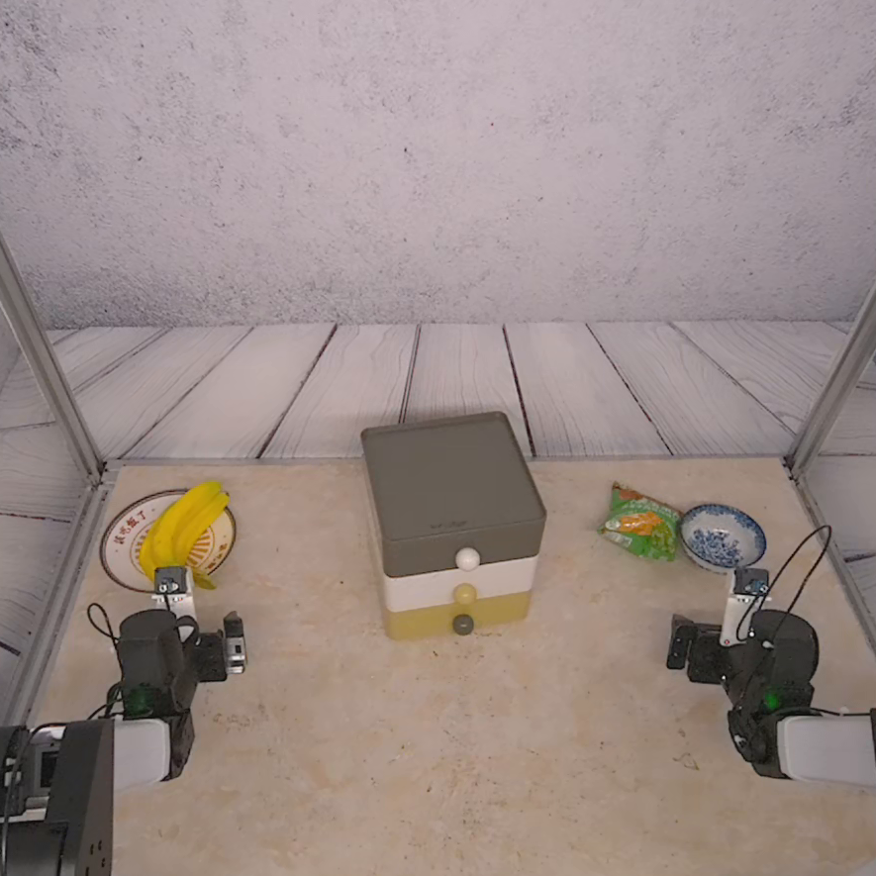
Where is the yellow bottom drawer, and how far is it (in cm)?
(465, 618), 99.8 cm
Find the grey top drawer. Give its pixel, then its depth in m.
(450, 493), 0.911 m
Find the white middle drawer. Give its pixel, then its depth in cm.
(496, 579), 94.5 cm
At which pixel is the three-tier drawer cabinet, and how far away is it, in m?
(456, 505), 0.896 m
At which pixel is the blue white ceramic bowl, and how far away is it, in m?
(714, 535), 1.117 m
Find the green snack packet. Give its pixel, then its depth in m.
(641, 525), 1.083 m
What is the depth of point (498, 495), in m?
0.908
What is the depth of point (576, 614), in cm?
105.0
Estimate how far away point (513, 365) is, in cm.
113.7
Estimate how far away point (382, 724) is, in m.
0.945
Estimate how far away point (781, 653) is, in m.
0.728
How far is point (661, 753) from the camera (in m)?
0.914
